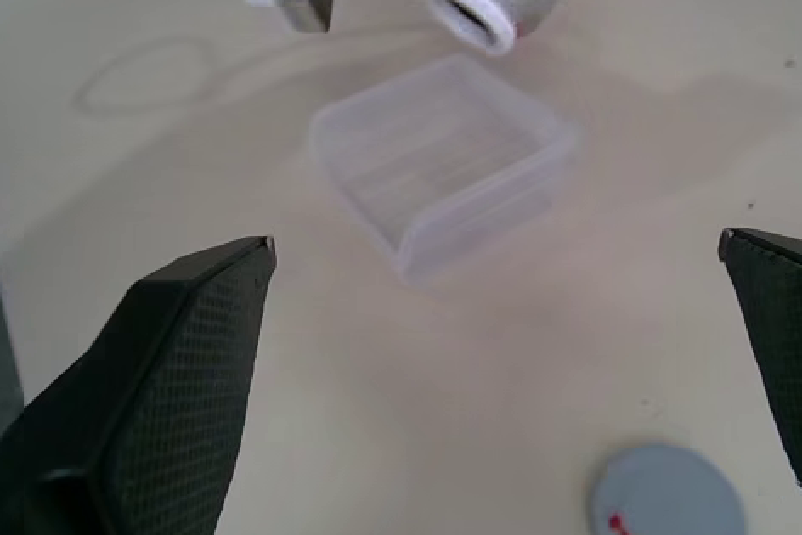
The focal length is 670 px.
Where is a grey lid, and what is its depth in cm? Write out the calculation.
Pixel: (668, 520)
Opposite edges: (592, 523), (745, 523)
Span in the image = 745 - 592 = 153 px
Physical span ≈ 5.0 cm
Distance = focal length · physical span / span in the image = 670 · 5.0 / 153 = 21.9 cm
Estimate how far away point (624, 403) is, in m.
0.256
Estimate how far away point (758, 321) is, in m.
0.093
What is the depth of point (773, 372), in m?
0.088
